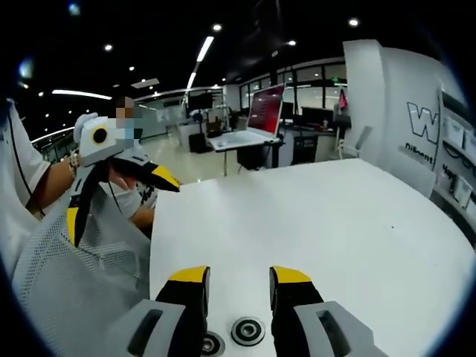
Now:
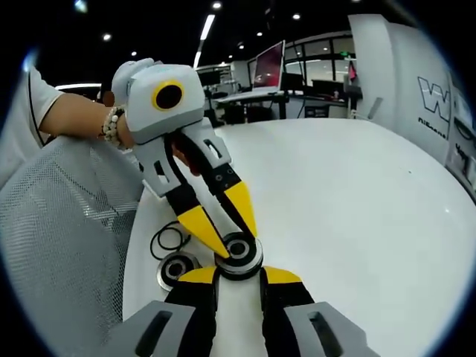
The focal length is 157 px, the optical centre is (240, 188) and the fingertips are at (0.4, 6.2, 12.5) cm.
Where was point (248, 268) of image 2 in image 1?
[256, 341]
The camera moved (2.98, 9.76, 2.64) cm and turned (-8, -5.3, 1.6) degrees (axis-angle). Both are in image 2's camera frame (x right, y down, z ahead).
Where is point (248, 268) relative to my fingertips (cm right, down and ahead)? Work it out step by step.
Same point in image 1: (256, 341)
Lens distortion: too large to triangulate
Depth: about 11.1 cm
Right of the camera: about 0.6 cm
Down from the camera: about 6.3 cm
Offset = (right, down, depth) - fingertips = (0.6, 6.3, 11.1) - (0.4, 6.2, 12.5) = (0.2, 0.1, -1.4) cm
If I closed now, would that point be between the fingertips? yes
